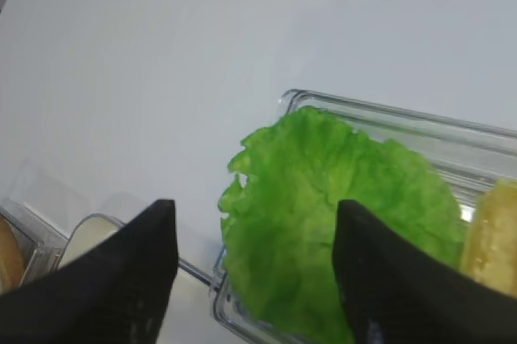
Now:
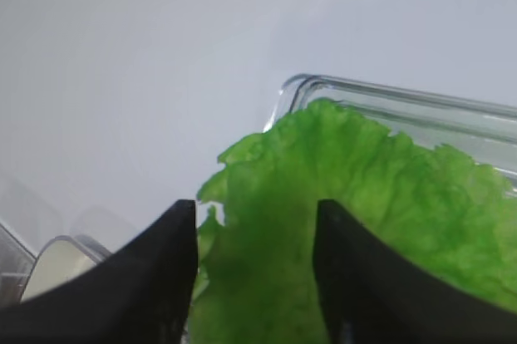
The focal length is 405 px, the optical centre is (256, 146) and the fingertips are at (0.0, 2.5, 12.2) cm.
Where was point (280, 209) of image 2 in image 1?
[283, 175]
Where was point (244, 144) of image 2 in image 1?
[258, 133]
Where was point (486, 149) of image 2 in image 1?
[417, 142]
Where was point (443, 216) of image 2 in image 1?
[388, 185]
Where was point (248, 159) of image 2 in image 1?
[261, 143]
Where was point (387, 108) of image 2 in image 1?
[352, 113]
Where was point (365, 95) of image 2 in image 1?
[336, 105]
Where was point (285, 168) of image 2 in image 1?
[285, 149]
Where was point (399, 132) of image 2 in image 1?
[359, 130]
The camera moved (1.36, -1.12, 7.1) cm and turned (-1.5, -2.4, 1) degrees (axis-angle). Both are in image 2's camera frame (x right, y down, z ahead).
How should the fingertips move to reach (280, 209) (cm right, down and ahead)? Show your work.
Match in image 1: (283, 175)
Lens distortion: small
Corrected for the turn = (283, 175) rotated by (1.5, 2.4, -1) degrees = (300, 164)
Parallax in y = 164 - 209 = -45 px
Pixels from centre = 164 - 146 = 18 px
Depth = (focal length × move down - pixels from centre × move ahead) / parallax = (405 × (-1.12) - 18 × 7.1) / (-45) = (-453.6 - 127.8) / (-45) = -581.4 / (-45) = 12.9 cm
Right of the camera = (x - centre x) × depth / focal length = (280 - 256) × 12.9 / 405 = 0.8 cm
Down from the camera = (y - centre y) × depth / focal length = (209 - 146) × 12.9 / 405 = 2.0 cm
Offset = (right, down, depth) - fingertips = (0.8, 2.0, 12.9) - (0.0, 2.5, 12.2) = (0.8, -0.5, 0.7) cm
Is that point where the fingertips would close? maybe
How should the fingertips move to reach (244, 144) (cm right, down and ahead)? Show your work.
Match in image 1: (258, 133)
Lens distortion: small
Corrected for the turn = (258, 133) rotated by (1.5, 2.4, -1) degrees = (275, 122)
Parallax in x = 275 - 244 = 31 px
Pixels from centre = 275 - 256 = 19 px
Depth = (focal length × move right - pixels from centre × move ahead) / parallax = (405 × 1.36 - 19 × 7.1) / 31 = (550.8 - 134.9) / 31 = 415.9 / 31 = 13.4 cm
Right of the camera = (x - centre x) × depth / focal length = (244 - 256) × 13.4 / 405 = -0.4 cm
Down from the camera = (y - centre y) × depth / focal length = (144 - 146) × 13.4 / 405 = -0.1 cm
Offset = (right, down, depth) - fingertips = (-0.4, -0.1, 13.4) - (0.0, 2.5, 12.2) = (-0.4, -2.6, 1.2) cm
Is that point where the fingertips would close? no
